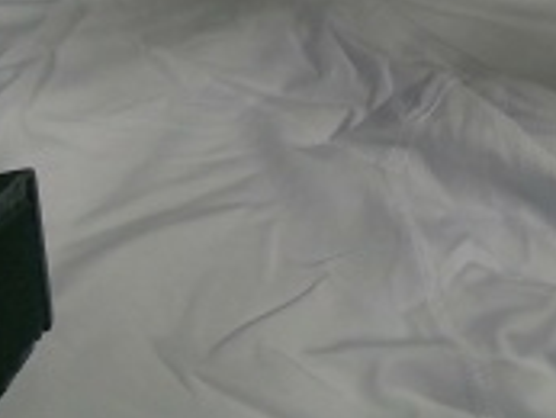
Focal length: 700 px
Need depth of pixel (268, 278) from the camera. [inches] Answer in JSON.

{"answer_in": 8.2}

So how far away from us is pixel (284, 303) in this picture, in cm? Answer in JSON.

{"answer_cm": 20.2}

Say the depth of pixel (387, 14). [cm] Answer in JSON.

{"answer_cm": 33.5}

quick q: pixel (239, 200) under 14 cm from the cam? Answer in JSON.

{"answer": false}

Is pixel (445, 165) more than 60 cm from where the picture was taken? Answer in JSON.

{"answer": false}

